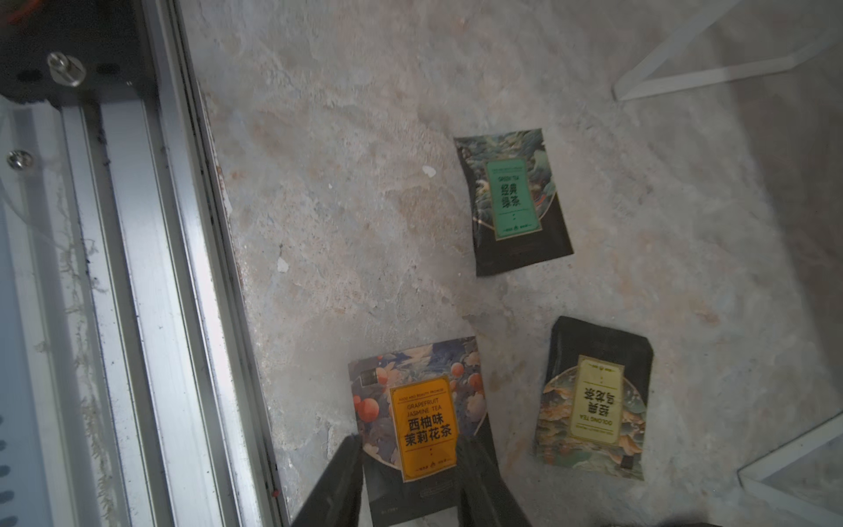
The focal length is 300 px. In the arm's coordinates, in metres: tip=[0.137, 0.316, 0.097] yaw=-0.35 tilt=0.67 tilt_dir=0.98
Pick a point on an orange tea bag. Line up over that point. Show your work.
Orange tea bag: at (423, 410)
Where the gripper would land: (384, 398)
Error right in the picture ≈ 0.023 m
Error up in the picture ≈ -0.008 m
Picture right, in the arm's axes = (cos(yaw), sin(yaw)) = (cos(-0.35), sin(-0.35)) = (0.939, -0.343)
Picture up, in the arm's axes = (-sin(yaw), cos(yaw)) = (0.343, 0.939)
Move = error right × picture right + error up × picture up = 0.023 × (0.939, -0.343) + (-0.008) × (0.343, 0.939) = (0.019, -0.015) m
Target = tip + move = (0.137, 0.316) + (0.019, -0.015) = (0.156, 0.301) m
Length of the move = √(0.019² + (-0.015)²) = 0.024 m
Lined up before the move (within 0.02 m)? 0.024 ≥ 0.02, so no
